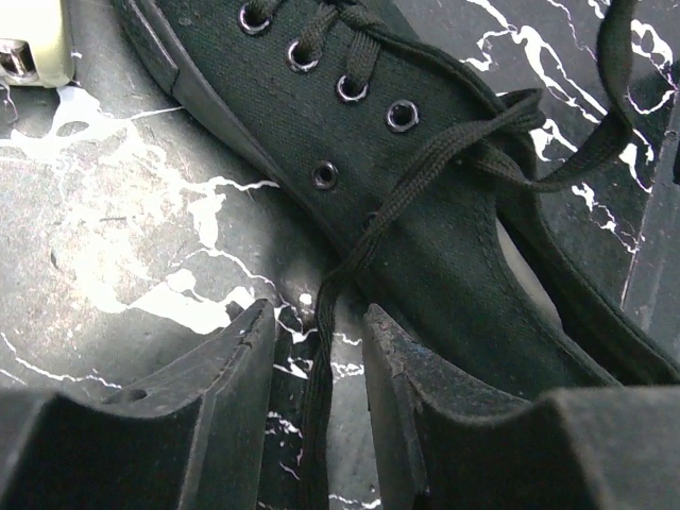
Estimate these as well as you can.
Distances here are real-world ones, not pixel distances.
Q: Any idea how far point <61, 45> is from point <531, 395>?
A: Approximately 169 mm.
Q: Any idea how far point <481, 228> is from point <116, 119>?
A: Approximately 121 mm.
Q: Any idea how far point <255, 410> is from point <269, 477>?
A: Approximately 63 mm.
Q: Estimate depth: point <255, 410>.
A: Approximately 101 mm.
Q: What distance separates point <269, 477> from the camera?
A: Approximately 150 mm.
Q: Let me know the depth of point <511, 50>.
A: Approximately 226 mm.
